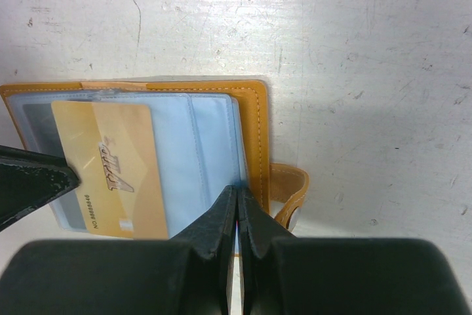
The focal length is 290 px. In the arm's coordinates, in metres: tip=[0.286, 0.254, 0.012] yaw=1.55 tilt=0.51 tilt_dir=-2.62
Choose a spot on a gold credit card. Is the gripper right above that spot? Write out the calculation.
Gold credit card: at (104, 129)
Spot straight below the gripper: (239, 186)
Offset right in the picture ≈ -0.069 m
Offset up in the picture ≈ 0.030 m
Picture right, in the arm's axes = (cos(yaw), sin(yaw)) = (cos(1.55), sin(1.55)) = (0.021, 1.000)
Picture up, in the arm's axes = (-sin(yaw), cos(yaw)) = (-1.000, 0.021)
Move = offset right × picture right + offset up × picture up = -0.069 × (0.021, 1.000) + 0.030 × (-1.000, 0.021) = (-0.031, -0.068) m
New position = tip + move = (0.286, 0.254) + (-0.031, -0.068) = (0.255, 0.186) m
Distance to move = √((-0.031)² + (-0.068)²) = 0.075 m
Lined up (within 0.02 m)? 0.075 ≥ 0.02, so no
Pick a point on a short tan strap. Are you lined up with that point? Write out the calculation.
Short tan strap: at (290, 180)
Spot straight below the gripper: (239, 186)
Offset right in the picture ≈ 0.027 m
Offset up in the picture ≈ 0.009 m
Picture right, in the arm's axes = (cos(yaw), sin(yaw)) = (cos(1.55), sin(1.55)) = (0.021, 1.000)
Picture up, in the arm's axes = (-sin(yaw), cos(yaw)) = (-1.000, 0.021)
Move = offset right × picture right + offset up × picture up = 0.027 × (0.021, 1.000) + 0.009 × (-1.000, 0.021) = (-0.008, 0.027) m
New position = tip + move = (0.286, 0.254) + (-0.008, 0.027) = (0.278, 0.281) m
Distance to move = √((-0.008)² + 0.027²) = 0.028 m
Lined up (within 0.02 m)? 0.028 ≥ 0.02, so no
